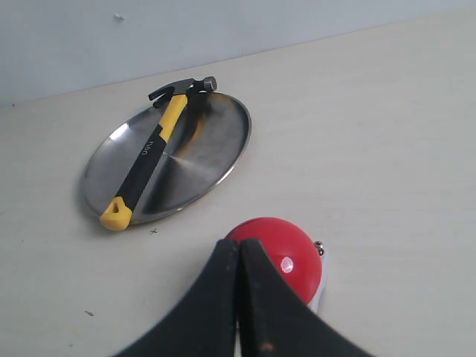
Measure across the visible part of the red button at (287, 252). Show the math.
Physical span ≈ 8.5 cm
Edges: (250, 220), (324, 283)
Apparent span = √((324 - 250)² + (283 - 220)²) = 97 px
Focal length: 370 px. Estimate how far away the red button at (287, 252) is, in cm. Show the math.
Depth = focal length · physical span / apparent span = 370 · 8.5 / 97 = 32.4 cm
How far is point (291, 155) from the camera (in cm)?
44.1
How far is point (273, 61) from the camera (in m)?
0.607
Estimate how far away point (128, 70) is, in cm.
72.3
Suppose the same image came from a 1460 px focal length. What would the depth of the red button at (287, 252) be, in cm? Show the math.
Depth = focal length · physical span / apparent span = 1460 · 8.5 / 97 = 127.9 cm
